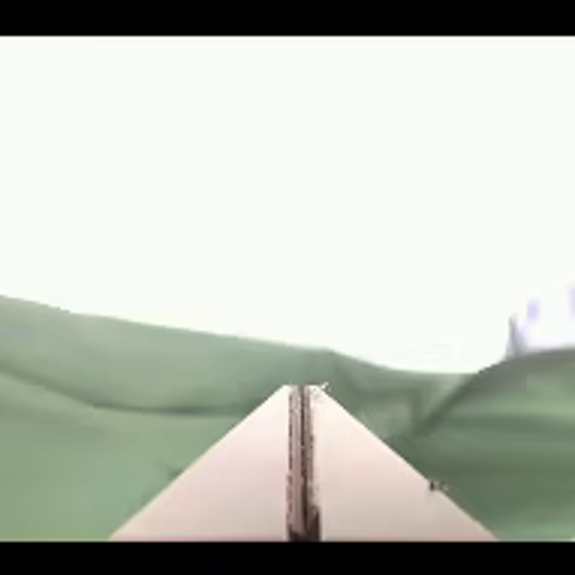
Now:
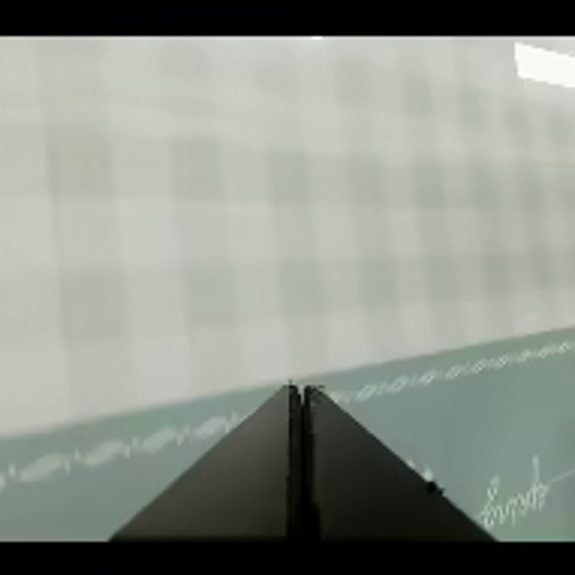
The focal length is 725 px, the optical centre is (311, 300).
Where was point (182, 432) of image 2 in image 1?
out of view
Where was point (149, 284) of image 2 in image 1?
out of view
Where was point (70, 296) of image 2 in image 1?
out of view
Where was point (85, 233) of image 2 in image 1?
out of view
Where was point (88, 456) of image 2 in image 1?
out of view
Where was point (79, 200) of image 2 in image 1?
out of view
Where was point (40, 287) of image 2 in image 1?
out of view
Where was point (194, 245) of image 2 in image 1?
out of view
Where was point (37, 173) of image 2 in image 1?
out of view
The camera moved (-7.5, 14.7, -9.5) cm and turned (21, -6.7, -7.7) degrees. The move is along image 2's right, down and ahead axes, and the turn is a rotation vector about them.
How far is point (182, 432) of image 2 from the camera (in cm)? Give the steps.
Same point in image 1: out of view, so can't triangulate
Estimated depth: about 42.6 cm
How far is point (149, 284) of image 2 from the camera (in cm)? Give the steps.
Same point in image 1: out of view, so can't triangulate
Estimated depth: about 42.4 cm
